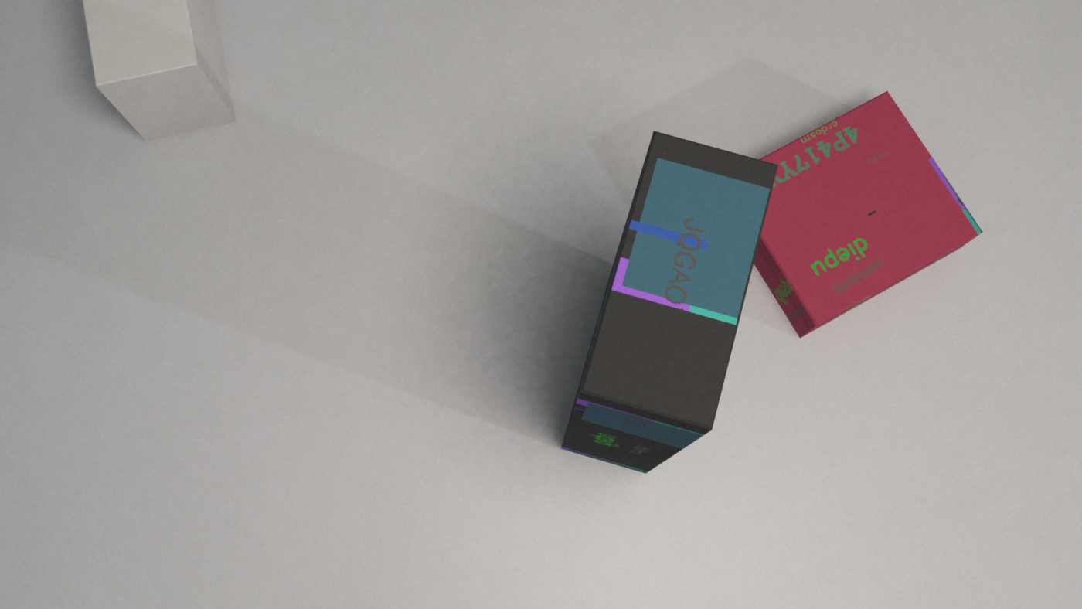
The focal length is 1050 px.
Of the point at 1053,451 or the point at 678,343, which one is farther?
the point at 1053,451

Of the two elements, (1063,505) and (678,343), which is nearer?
(678,343)

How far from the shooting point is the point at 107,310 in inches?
18.94

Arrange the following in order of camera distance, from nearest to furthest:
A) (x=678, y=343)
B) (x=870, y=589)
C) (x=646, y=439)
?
(x=678, y=343) < (x=646, y=439) < (x=870, y=589)

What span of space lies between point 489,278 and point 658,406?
0.651ft

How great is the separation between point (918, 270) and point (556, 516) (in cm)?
19.8

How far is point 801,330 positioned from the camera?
47.4 cm

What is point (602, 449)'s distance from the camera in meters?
0.42

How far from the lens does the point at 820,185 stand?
46.9cm

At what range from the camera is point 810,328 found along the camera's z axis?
0.46 metres

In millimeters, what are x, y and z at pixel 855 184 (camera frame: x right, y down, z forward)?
(141, -54, 470)

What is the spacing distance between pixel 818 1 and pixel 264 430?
337 millimetres

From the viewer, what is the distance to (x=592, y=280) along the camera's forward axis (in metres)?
0.49

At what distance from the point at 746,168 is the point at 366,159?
0.766ft

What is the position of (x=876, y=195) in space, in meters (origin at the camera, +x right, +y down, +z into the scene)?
(0.149, -0.049, 0.469)

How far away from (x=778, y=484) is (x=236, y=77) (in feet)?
1.04

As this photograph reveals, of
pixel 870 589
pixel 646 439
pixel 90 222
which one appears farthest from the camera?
pixel 90 222

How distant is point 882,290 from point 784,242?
0.06 meters

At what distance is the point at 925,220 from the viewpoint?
466 millimetres

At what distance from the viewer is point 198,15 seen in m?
0.47

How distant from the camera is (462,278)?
48.7 cm

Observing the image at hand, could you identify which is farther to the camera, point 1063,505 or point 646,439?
point 1063,505

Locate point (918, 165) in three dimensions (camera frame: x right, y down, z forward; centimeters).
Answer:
(17.0, -6.3, 47.2)
